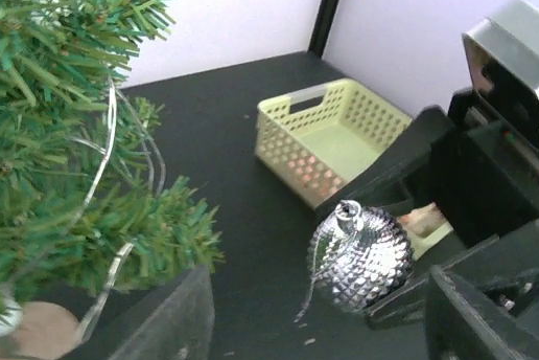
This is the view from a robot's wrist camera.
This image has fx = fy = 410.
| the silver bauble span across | 40 millimetres. |
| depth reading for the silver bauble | 166 millimetres. |
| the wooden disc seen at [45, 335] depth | 302 millimetres. |
